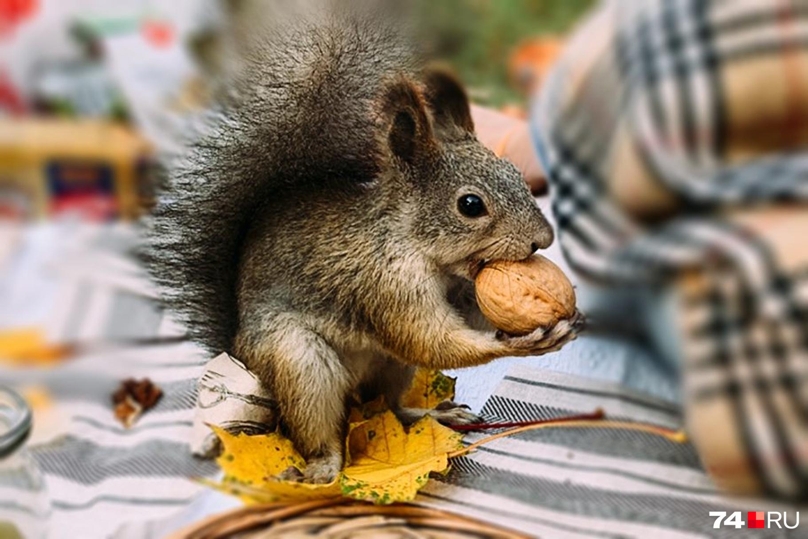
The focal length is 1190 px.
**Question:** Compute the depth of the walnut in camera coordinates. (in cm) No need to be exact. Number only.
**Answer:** 48

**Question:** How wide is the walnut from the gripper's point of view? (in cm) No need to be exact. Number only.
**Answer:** 3

